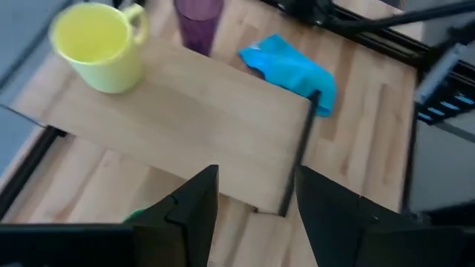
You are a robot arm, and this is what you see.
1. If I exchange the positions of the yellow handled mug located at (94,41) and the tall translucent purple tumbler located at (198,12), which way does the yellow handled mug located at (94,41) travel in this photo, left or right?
right
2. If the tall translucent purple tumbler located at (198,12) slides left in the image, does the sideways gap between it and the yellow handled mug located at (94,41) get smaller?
yes
